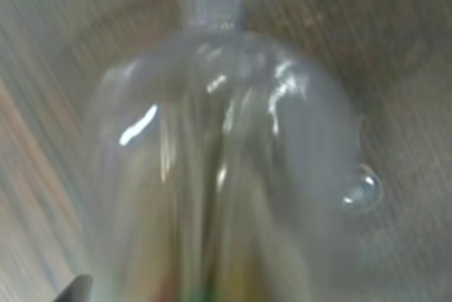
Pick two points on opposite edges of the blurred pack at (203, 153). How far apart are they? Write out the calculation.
Physical size: about 7.6 cm
Edges: (87, 143), (355, 167)
Apparent size = sqrt((355 - 87)^2 + (167 - 143)^2) = 269 px
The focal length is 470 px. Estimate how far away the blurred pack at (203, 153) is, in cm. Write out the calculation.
Distance = focal length * physical size / apparent size = 470 * 7.6 / 269 = 13.3 cm
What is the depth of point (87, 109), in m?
0.140
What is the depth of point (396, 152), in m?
0.122
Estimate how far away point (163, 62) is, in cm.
12.8
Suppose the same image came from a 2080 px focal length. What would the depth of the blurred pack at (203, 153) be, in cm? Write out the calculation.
Distance = focal length * physical size / apparent size = 2080 * 7.6 / 269 = 58.8 cm
